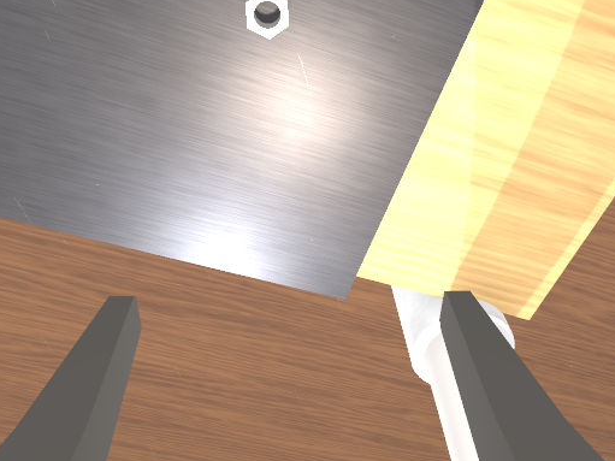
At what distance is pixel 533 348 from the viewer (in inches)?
72.02

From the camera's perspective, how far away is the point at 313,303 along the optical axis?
1.697m

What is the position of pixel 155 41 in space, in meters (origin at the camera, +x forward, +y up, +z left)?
(0.378, 0.122, 0.098)

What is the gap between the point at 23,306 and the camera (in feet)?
5.436

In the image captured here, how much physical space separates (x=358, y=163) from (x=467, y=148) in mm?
81

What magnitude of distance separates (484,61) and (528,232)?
150 millimetres

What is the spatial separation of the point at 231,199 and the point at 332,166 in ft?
0.262

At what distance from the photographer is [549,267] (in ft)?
1.615

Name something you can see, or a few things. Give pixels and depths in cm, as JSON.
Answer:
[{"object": "nut", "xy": [264, 27], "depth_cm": 36.6}]

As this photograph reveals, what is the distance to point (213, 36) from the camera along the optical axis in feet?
1.239

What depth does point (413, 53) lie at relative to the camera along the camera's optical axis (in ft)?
1.277

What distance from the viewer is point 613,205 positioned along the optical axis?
1560 millimetres

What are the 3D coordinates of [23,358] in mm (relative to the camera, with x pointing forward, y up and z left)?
(1761, -379, 845)

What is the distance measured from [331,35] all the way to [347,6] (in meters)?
0.020

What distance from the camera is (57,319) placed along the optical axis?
66.44 inches
